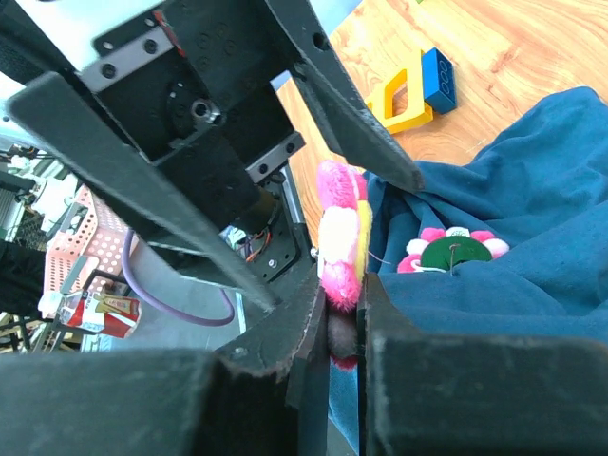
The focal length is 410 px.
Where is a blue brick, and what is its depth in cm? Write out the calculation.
Location: (439, 71)
Endpoints: (436, 48), (441, 113)
Size in the image = sqrt((441 - 436)^2 + (113 - 48)^2) = 65 px
Real size ≈ 7.0 cm
Distance = focal length * real size / size in the image = 410 * 7.0 / 65 = 44.2 cm
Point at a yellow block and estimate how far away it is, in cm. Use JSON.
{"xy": [416, 116], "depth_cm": 41.3}
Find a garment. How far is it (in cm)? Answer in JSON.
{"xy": [559, 184], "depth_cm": 27.1}
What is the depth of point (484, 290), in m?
0.202
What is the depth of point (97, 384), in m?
0.032
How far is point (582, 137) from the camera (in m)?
0.278
